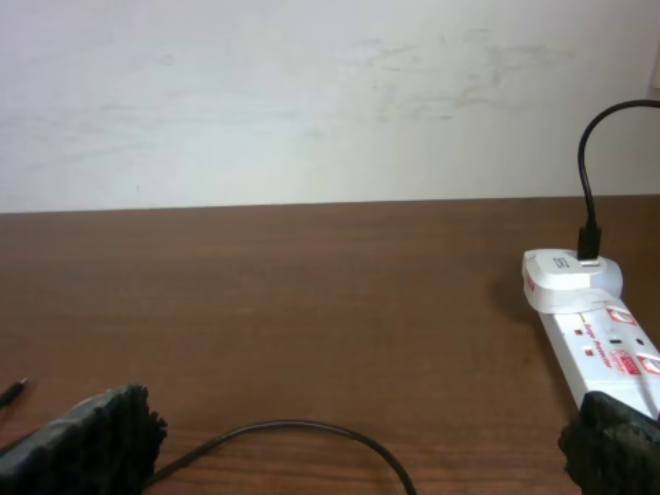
Q1. How long would a straight line from the surface at [356, 458] to the surface at [234, 369] be? (Unit: m)
A1. approx. 0.131 m

Q2. Quick one: depth of the surface at [550, 369]? (Unit: m)
A2. approx. 0.329 m

Q3. How far does the surface at [234, 369] lie from the point of view of this shot? (Unit: m)
A3. approx. 0.367 m

Q4. Tell me the distance between the camera and the surface at [58, 392]. (Unit: m)
A4. approx. 0.364 m

Q5. Please verify whether the lens is less than 1.4 m from the surface at [202, 113].
A5. yes

Q6. Could you check which is nearer to the camera, the surface at [363, 48] or the surface at [55, 145]?
A6. the surface at [363, 48]

